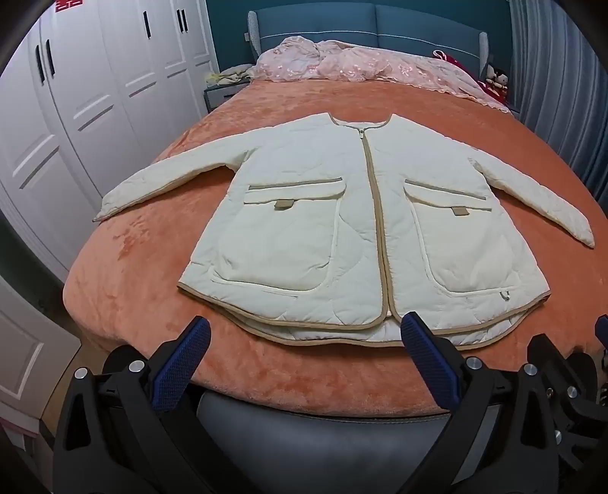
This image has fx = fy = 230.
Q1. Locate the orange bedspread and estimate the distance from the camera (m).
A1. column 144, row 274, 0.292 m

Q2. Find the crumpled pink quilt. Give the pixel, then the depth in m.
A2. column 361, row 64, 1.032 m

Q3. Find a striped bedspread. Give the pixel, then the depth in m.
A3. not in the image

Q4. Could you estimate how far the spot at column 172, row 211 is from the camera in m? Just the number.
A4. 0.387

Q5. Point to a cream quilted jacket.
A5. column 342, row 212

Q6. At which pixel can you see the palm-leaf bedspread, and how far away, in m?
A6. can't see any palm-leaf bedspread

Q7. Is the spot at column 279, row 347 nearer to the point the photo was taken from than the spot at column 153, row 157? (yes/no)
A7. yes

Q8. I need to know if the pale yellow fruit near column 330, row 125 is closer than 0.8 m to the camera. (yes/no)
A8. not in frame

